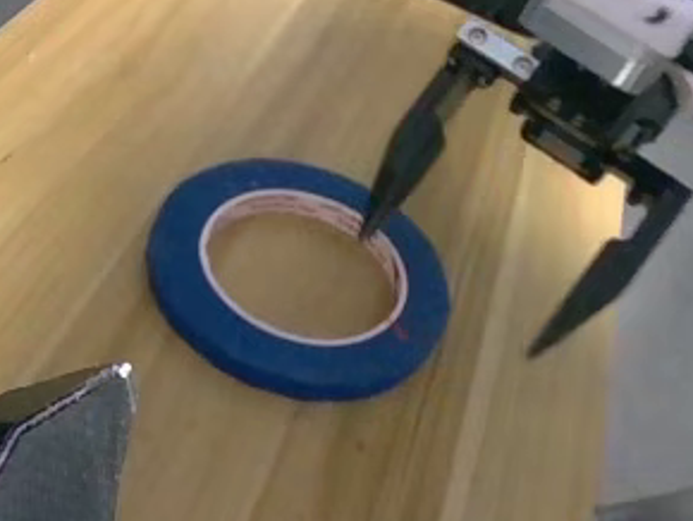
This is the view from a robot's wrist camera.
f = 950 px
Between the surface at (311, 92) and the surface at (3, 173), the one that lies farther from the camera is the surface at (311, 92).
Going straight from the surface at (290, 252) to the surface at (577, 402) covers thirteen centimetres.
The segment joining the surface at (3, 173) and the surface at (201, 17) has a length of sixteen centimetres.
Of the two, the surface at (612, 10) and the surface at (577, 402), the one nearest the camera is the surface at (612, 10).
